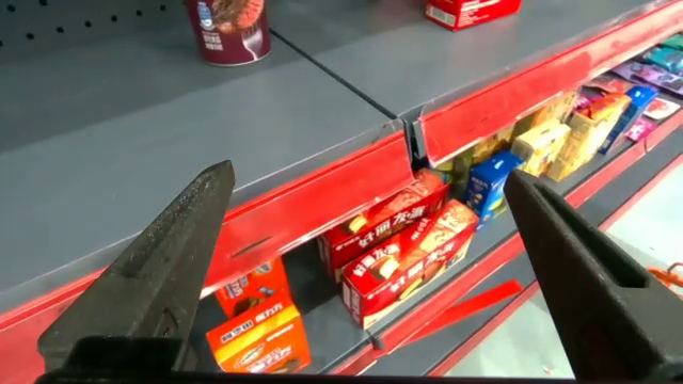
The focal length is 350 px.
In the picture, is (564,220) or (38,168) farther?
(38,168)

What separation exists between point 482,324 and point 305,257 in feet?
2.13

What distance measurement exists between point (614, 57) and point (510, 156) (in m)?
0.29

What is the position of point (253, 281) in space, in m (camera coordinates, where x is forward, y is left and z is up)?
(0.489, 0.118, -0.115)

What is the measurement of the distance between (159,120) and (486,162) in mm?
533

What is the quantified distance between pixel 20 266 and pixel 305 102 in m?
0.19

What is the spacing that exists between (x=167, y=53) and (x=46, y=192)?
0.18 metres

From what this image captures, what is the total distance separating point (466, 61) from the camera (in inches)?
11.46

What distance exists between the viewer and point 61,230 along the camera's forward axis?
0.19 metres

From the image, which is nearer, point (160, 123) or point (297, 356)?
point (160, 123)

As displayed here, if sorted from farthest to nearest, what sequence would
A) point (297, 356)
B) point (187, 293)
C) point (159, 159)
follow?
point (297, 356)
point (159, 159)
point (187, 293)

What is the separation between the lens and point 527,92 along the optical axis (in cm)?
30.1

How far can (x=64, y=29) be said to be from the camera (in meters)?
0.34

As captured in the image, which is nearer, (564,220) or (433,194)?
(564,220)

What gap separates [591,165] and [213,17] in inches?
33.16

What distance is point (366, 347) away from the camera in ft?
1.82

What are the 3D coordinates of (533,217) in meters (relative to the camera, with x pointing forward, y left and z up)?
(0.109, -0.060, -0.006)

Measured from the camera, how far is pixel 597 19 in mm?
334

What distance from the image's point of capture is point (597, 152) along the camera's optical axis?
0.83 meters

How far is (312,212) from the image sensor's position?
0.23 meters

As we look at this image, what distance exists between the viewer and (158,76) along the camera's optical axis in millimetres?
313

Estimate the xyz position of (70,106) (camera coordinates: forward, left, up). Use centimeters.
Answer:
(28.5, 21.6, 7.4)

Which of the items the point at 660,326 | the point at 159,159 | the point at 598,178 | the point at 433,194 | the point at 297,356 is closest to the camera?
the point at 660,326
